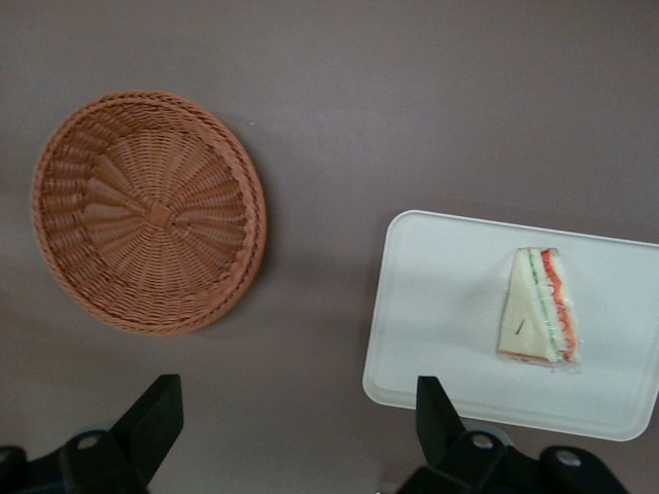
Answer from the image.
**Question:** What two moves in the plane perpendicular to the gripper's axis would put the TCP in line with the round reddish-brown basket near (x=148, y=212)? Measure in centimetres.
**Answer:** You'd move 22.3 centimetres left and 4.4 centimetres up.

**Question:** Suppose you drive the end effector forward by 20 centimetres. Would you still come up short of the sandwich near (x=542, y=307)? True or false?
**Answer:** True.

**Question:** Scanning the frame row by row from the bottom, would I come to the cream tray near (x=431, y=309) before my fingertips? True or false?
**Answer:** False.

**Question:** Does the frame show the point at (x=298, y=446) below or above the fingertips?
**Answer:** The point at (x=298, y=446) appears below the fingertips in the frame.

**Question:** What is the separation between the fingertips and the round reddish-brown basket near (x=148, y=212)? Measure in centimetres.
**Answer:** Close to 43.0 centimetres.

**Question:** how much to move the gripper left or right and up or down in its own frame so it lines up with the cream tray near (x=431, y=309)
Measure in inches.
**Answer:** Go 5.7 inches right and 3.2 inches down.

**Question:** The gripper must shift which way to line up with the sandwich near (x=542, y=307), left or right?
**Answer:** I'm going with right.

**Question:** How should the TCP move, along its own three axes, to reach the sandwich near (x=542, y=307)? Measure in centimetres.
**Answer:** Move 25.4 centimetres right, 5.9 centimetres down and 28.5 centimetres forward.

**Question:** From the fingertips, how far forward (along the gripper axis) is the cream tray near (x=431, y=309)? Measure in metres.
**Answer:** Something like 0.350 metres.

